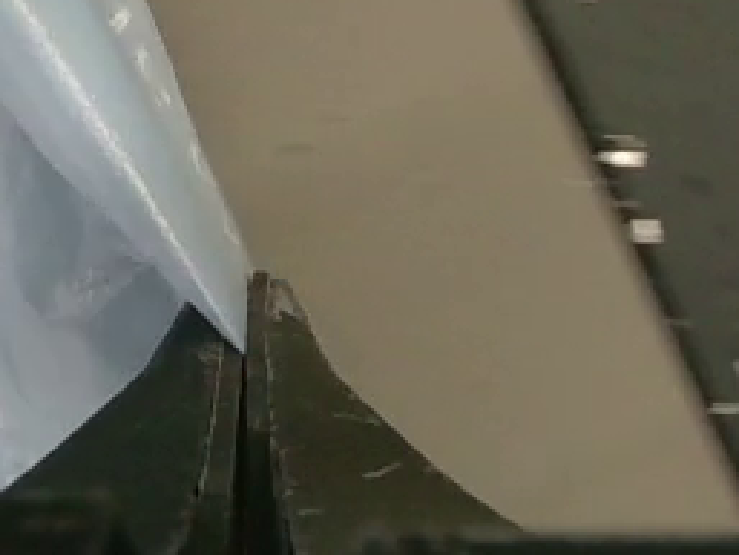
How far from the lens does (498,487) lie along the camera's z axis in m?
0.242

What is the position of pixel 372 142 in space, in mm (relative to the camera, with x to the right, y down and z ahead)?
(0, -26, 211)

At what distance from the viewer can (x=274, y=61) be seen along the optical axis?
0.202m

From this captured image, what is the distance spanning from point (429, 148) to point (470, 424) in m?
0.059

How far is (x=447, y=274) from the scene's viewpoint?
0.733 ft

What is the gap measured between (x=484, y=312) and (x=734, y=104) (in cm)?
6.2

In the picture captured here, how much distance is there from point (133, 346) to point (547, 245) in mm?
83

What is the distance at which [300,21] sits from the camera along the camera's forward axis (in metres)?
0.200

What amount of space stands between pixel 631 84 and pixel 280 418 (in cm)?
13.9

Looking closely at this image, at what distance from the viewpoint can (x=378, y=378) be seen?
0.748 feet

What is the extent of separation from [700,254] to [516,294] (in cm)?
3.7

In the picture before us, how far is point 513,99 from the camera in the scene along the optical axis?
214 millimetres

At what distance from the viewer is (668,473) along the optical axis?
0.249 metres

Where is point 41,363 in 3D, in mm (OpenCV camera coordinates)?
(-63, 16, 212)

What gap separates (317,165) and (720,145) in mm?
78

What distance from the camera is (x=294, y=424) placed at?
0.097m

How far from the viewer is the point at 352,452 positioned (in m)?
0.091

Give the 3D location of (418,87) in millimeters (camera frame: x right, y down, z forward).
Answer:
(9, -35, 209)
